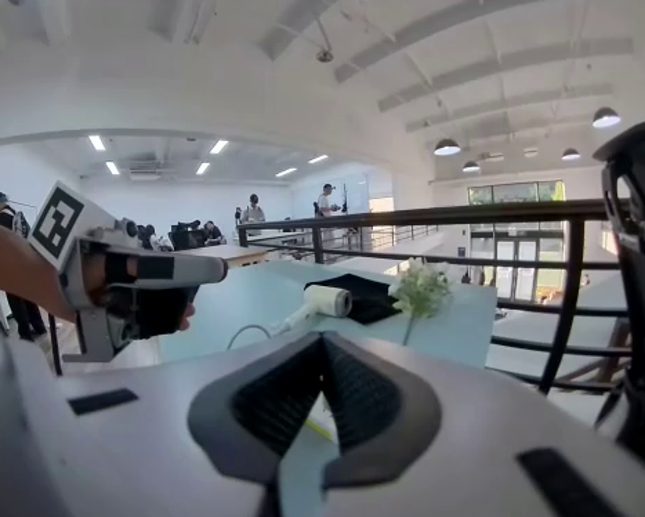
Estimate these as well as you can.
Camera distance of the point at (x=482, y=349) in feet? Answer: 1.1 feet.
what depth is the point at (x=392, y=169) at
Measure in feet. Answer: 15.6 feet.
Quick one: depth of the hair dryer @ (x=325, y=302) in feet? Answer: 1.7 feet.
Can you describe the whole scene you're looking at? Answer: I'm looking over a gripper at a pale blue-green table holding several items, with another hand-held device reaching in from the left. A dark railing runs past the table, overlooking a bright, open space with a high white ceiling. Several people are in the background on the left and near the middle.
Quick one: depth of the point at (x=264, y=107) in feet? Answer: 8.2 feet.
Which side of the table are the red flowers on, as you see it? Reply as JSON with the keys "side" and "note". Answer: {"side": "right", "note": "The flowers are white, not red."}
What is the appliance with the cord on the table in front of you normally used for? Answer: It is a hair dryer, normally used to dry hair by blowing warm air.
